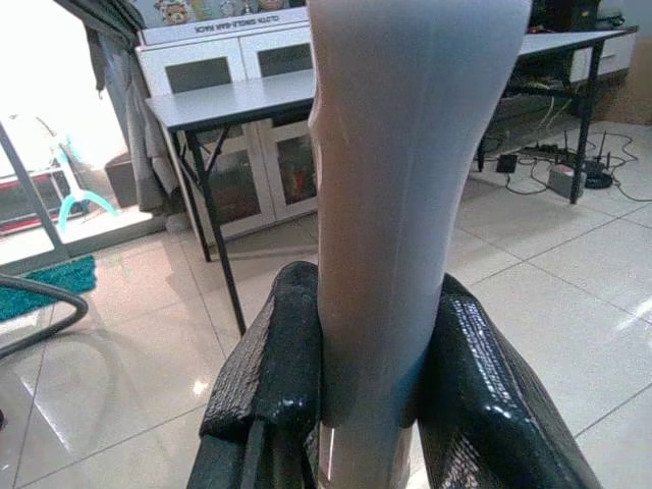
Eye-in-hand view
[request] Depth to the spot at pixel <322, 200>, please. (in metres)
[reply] 0.060 metres.
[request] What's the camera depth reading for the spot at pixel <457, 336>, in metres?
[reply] 0.066 metres.
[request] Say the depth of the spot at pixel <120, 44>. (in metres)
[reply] 1.532 metres.
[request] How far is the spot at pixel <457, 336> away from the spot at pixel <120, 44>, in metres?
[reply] 1.831 metres.
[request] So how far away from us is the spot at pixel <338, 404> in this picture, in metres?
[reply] 0.073 metres.
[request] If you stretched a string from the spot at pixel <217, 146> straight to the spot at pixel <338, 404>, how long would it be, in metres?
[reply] 1.031 metres.
